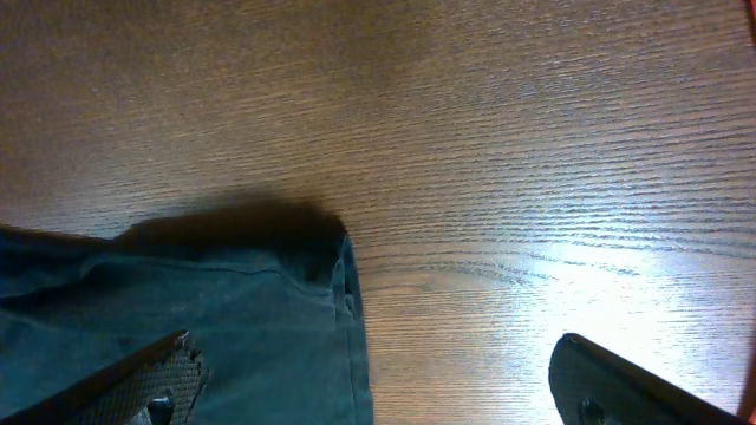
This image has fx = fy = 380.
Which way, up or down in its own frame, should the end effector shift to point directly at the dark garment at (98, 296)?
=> down
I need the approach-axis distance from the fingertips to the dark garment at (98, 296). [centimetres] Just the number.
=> 11.1
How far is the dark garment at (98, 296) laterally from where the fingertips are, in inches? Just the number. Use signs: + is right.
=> -6.5
